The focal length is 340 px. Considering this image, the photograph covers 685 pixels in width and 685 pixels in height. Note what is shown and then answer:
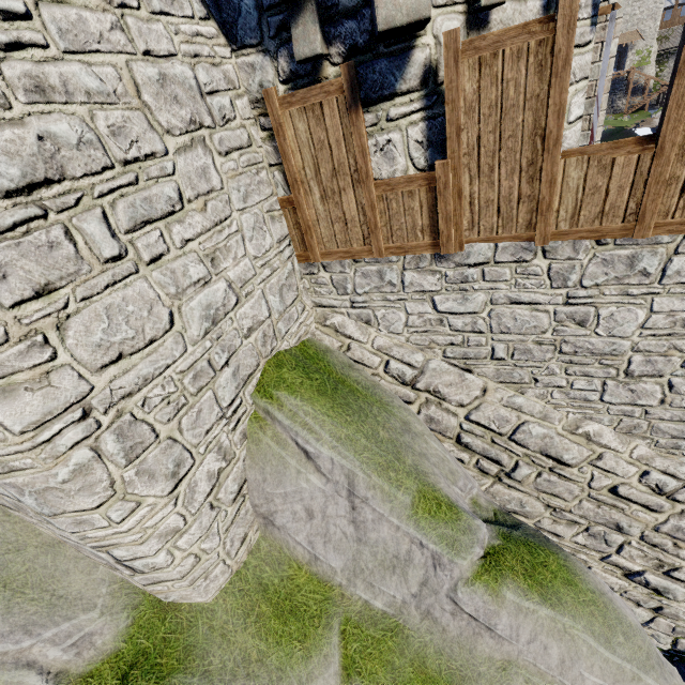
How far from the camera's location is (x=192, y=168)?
3.50 metres

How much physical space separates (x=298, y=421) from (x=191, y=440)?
1.28m

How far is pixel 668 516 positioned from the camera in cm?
574

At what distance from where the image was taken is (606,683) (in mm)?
4316

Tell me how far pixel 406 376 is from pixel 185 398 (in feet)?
11.7

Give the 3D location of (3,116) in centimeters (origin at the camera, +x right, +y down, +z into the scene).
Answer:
(-213, -142, 215)

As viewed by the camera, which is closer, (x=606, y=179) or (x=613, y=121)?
(x=606, y=179)

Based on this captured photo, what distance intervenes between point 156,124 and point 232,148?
1.04 m

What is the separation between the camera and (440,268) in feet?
15.6

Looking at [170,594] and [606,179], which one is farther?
[170,594]

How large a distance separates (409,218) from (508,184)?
3.89 ft

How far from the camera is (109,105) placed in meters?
2.74

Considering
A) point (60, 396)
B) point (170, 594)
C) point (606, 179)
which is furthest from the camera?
point (170, 594)

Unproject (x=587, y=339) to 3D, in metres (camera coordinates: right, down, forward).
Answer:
(3.34, -0.04, 4.68)

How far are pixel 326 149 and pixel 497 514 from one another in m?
6.05

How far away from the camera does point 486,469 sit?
631 centimetres

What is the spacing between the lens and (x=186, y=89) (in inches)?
134

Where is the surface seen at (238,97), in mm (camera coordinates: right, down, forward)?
(-1247, -2923, 4094)

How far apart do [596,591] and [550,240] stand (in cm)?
487

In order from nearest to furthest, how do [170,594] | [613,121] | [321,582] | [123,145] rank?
1. [123,145]
2. [170,594]
3. [321,582]
4. [613,121]

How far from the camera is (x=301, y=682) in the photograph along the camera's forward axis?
4.09 metres

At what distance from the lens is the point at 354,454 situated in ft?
14.3

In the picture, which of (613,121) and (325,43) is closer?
(325,43)
